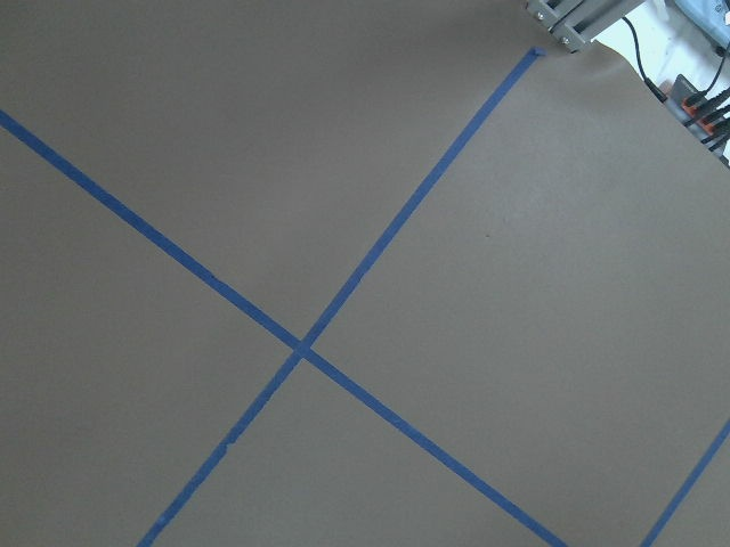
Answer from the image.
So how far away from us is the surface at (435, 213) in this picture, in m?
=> 0.482
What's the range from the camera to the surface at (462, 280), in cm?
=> 48.7
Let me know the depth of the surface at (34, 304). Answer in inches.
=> 16.8
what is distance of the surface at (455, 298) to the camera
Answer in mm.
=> 486
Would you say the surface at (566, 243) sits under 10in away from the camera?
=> No
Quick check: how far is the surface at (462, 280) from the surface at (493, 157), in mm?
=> 117
